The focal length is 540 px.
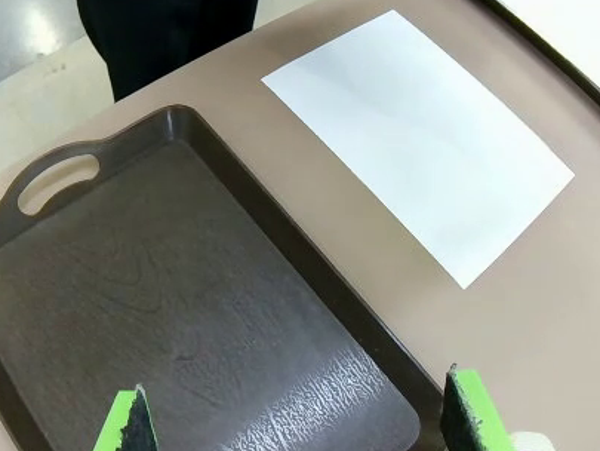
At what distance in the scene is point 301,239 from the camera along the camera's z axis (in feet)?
1.485

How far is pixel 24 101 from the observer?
1524 mm

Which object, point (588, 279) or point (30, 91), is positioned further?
point (30, 91)

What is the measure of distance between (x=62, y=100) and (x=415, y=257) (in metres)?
1.422

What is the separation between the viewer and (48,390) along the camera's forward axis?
1.279 ft

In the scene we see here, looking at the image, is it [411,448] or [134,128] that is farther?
[134,128]

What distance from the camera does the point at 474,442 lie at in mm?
107

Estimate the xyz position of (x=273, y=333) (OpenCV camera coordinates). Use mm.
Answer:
(-21, 88, 433)

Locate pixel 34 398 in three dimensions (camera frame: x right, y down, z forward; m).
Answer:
(-0.216, 0.143, 0.386)

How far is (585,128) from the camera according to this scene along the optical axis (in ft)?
1.889

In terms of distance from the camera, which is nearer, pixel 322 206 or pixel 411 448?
pixel 411 448

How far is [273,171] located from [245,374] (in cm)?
19.1

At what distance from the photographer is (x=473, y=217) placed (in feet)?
1.660

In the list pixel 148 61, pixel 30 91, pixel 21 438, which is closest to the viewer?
pixel 21 438

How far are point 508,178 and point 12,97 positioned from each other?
156.2 centimetres

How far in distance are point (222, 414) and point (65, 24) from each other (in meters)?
1.710

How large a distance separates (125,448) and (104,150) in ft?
1.314

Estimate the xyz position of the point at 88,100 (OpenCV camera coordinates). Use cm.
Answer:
(-65.8, -39.3, 154.7)

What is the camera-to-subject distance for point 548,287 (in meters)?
0.486

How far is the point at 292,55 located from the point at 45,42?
145.0 centimetres

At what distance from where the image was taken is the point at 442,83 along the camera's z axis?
22.43 inches

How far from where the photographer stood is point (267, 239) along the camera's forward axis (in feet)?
1.523

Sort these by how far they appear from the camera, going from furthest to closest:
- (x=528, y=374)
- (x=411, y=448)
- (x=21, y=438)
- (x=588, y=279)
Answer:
(x=588, y=279)
(x=528, y=374)
(x=411, y=448)
(x=21, y=438)
